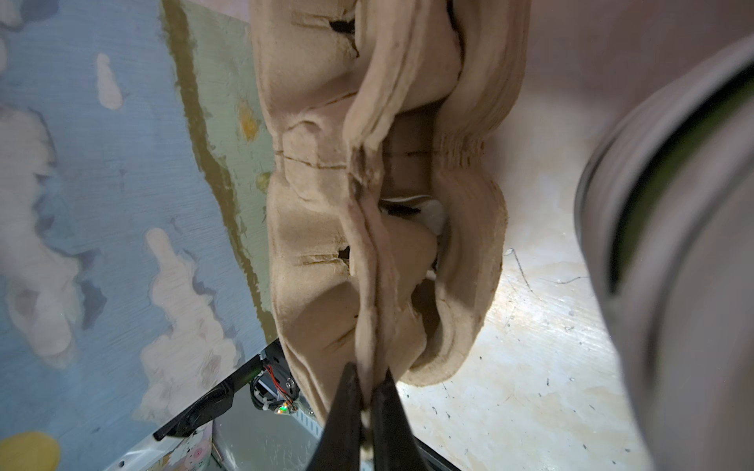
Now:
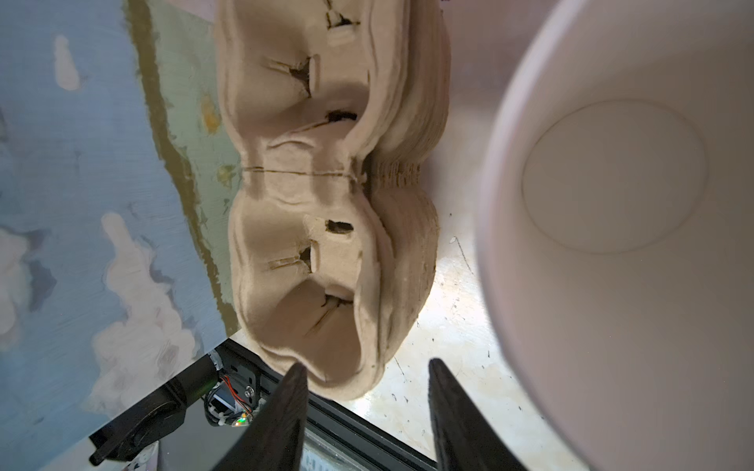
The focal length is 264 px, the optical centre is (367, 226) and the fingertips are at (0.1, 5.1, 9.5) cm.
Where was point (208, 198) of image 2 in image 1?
[247, 207]
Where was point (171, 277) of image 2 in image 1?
[213, 289]
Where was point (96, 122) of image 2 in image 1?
[138, 139]
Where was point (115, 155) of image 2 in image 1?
[157, 170]
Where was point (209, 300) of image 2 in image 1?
[249, 308]
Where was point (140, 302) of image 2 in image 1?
[184, 314]
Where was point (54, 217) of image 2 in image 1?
[102, 237]
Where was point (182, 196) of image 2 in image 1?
[222, 206]
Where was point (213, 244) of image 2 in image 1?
[253, 253]
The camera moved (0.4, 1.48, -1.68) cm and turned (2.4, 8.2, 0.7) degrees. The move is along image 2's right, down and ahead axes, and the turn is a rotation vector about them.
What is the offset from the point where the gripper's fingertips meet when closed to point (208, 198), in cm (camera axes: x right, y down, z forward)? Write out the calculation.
Match in image 1: (247, 207)
Lens distortion: small
Corrected for the turn = (247, 207) rotated by (-2.4, -8.2, -0.7) degrees = (198, 219)
Shift in y = 219 − 198 = 21 px
Pixels from centre = 219 − 226 = -7 px
Depth = (focal length × move down − pixels from centre × move ahead) / shift = (264 × 1.48 − (-7) × (-1.68)) / 21 = (390.72 − 11.76) / 21 = 378.96 / 21 = 18.0 cm
Right of the camera = (x − centre x) × depth / focal length = (208 − 367) × 18.0 / 264 = -10.8 cm
Down from the camera = (y − centre y) × depth / focal length = (198 − 226) × 18.0 / 264 = -1.9 cm
Offset = (right, down, depth) − fingertips = (-10.8, -1.9, 18.0) − (0.1, 5.1, 9.5) = (-10.9, -7.0, 8.5) cm
If I closed now, would that point be between the fingertips? no
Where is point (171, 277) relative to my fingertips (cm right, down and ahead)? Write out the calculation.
Match in image 1: (213, 289)
Lens distortion: small
Corrected for the turn = (213, 289) rotated by (-2.4, -8.2, -0.7) degrees = (156, 310)
Shift in y = 310 − 277 = 33 px
Pixels from centre = 310 − 226 = 84 px
Depth = (focal length × move down − pixels from centre × move ahead) / shift = (264 × 1.48 − 84 × (-1.68)) / 33 = (390.72 − (-141.12)) / 33 = 531.84 / 33 = 16.1 cm
Right of the camera ≈ -12.0 cm
Down from the camera ≈ 2.9 cm
Offset = (right, down, depth) − fingertips = (-12.0, 2.9, 16.1) − (0.1, 5.1, 9.5) = (-12.1, -2.2, 6.6) cm
If I closed now, would that point be between the fingertips? no
